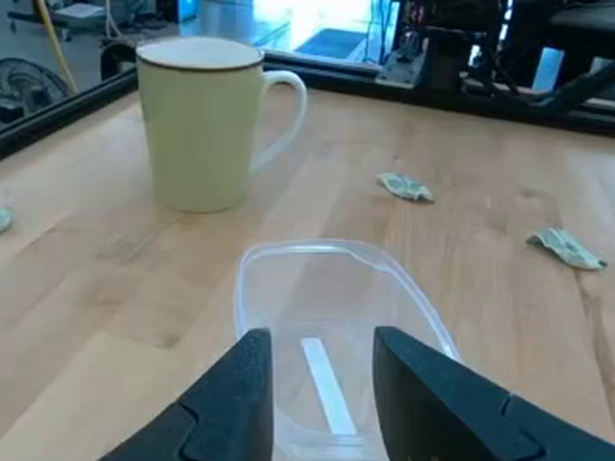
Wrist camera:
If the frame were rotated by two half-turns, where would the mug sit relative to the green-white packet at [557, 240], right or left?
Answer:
left
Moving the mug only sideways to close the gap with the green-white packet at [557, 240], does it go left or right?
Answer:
right
